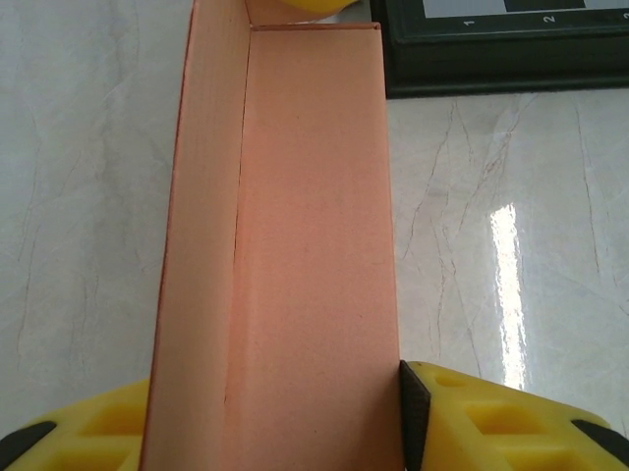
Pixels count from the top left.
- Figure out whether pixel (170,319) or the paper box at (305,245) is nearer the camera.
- pixel (170,319)
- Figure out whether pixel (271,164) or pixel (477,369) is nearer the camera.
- pixel (271,164)
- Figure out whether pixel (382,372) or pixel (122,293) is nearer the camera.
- pixel (382,372)
